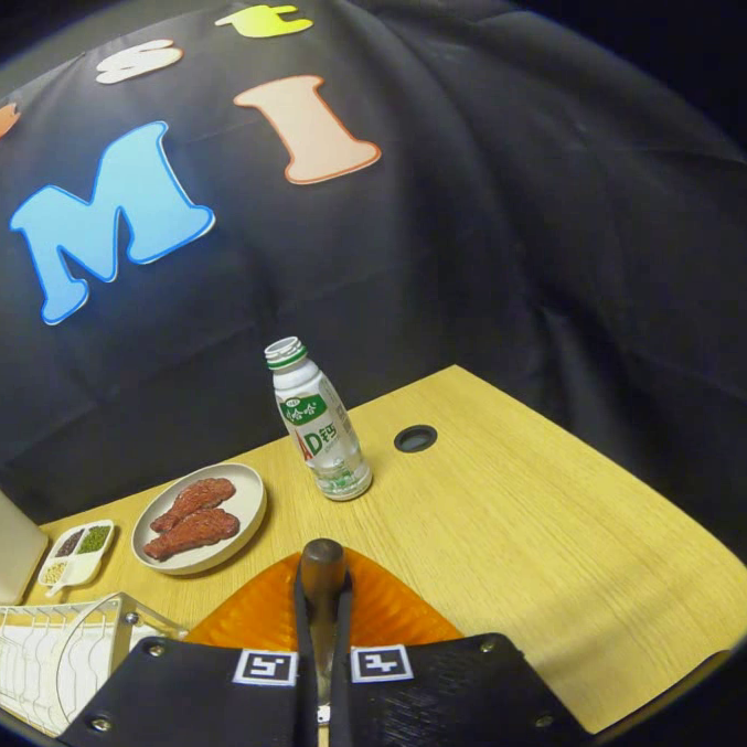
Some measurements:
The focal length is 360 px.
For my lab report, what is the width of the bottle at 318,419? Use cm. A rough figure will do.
Around 6 centimeters, I'd say.
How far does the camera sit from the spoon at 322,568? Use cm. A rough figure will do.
10 centimeters from the camera.
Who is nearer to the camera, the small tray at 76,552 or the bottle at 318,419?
The bottle, it seems.
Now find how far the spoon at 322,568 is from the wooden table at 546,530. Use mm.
My estimate is 229 millimeters.
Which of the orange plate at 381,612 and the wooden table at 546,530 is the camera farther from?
The farther one is the wooden table.
